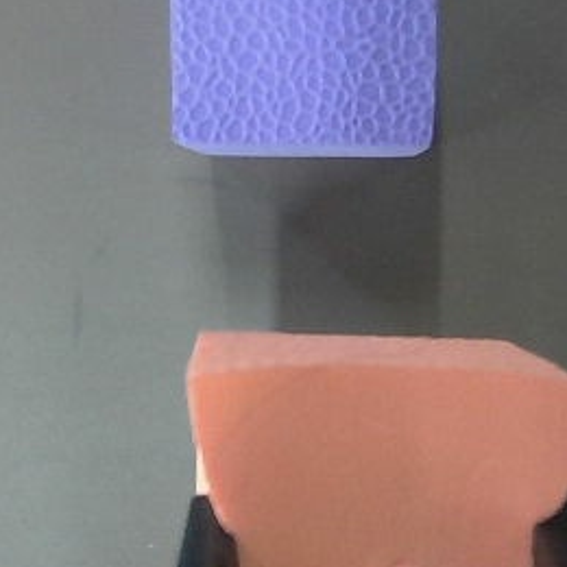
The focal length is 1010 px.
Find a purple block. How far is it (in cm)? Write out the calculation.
Position in the image: (302, 14)
Endpoints: (171, 15), (437, 15)
Size in pixels = 437 − 171 = 266 px
Real size ≈ 5.8 cm
Depth = focal length × real size ÷ size in pixels = 1010 × 5.8 ÷ 266 = 22.0 cm
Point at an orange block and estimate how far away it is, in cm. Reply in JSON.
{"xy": [393, 480], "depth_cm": 14.2}
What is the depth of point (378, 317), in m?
0.284
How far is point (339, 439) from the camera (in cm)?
14.2
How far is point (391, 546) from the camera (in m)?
0.142
